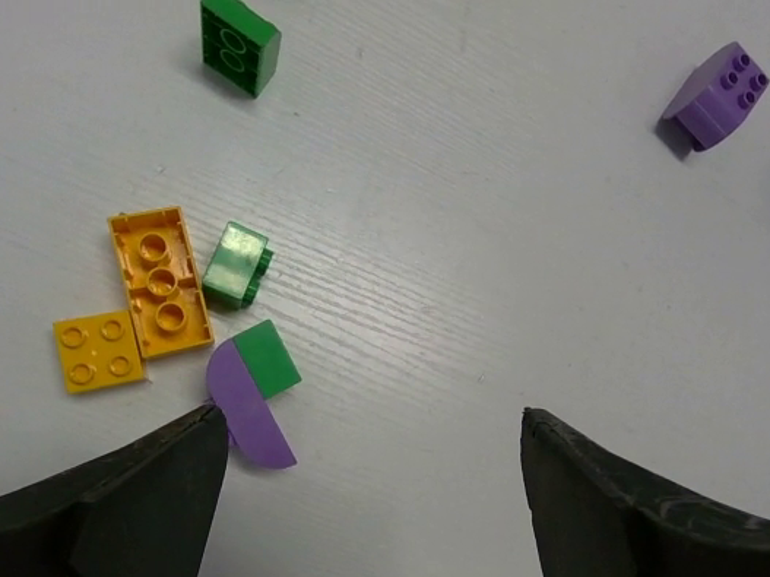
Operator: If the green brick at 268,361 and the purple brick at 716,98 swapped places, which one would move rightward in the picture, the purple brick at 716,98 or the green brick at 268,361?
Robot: The green brick.
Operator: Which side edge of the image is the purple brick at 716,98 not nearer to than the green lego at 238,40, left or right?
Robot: Left.
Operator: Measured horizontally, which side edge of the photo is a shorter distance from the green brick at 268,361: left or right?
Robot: Left.
